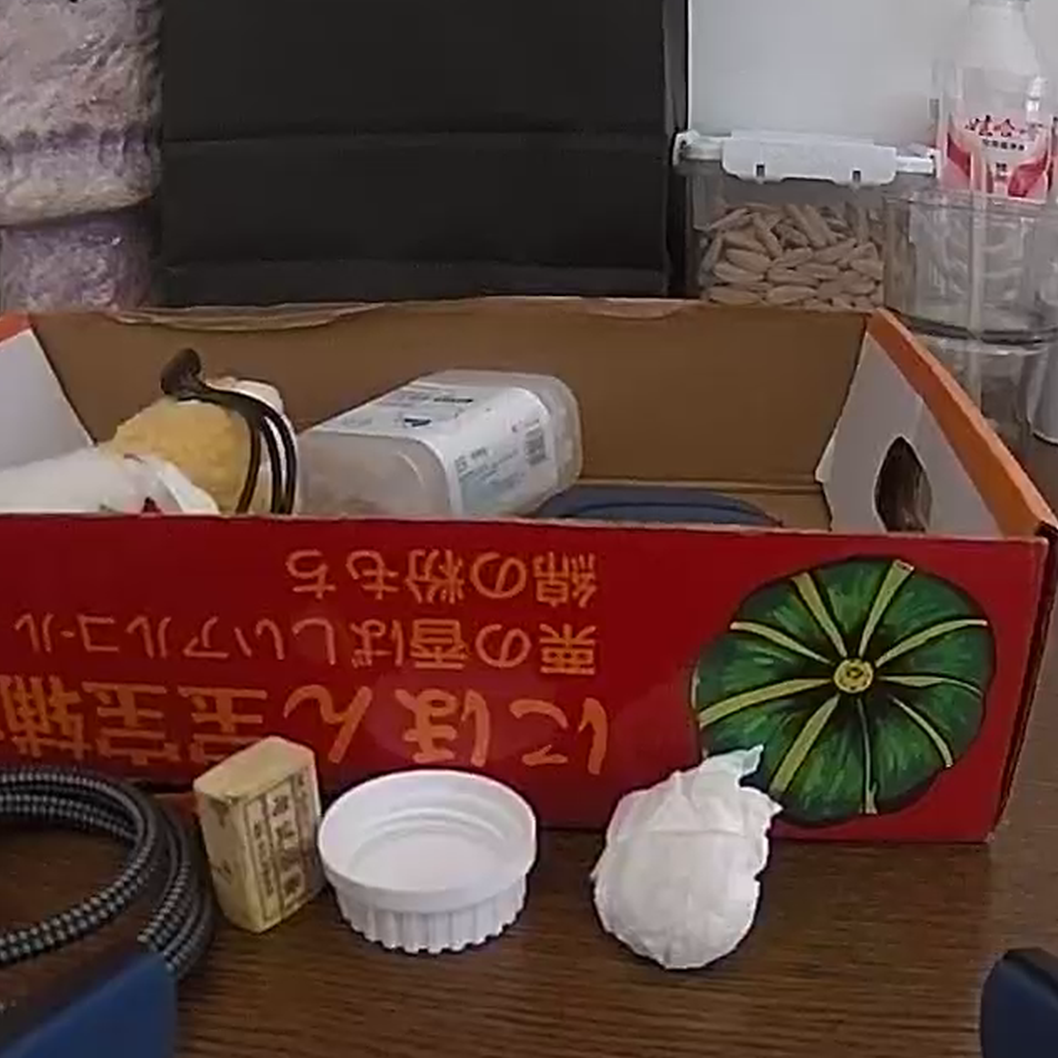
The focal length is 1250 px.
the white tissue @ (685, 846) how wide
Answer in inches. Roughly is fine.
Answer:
1
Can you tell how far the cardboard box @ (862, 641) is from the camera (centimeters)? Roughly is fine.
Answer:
23
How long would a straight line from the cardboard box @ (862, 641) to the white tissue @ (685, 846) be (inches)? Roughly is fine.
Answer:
2
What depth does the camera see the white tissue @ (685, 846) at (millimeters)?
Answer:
223
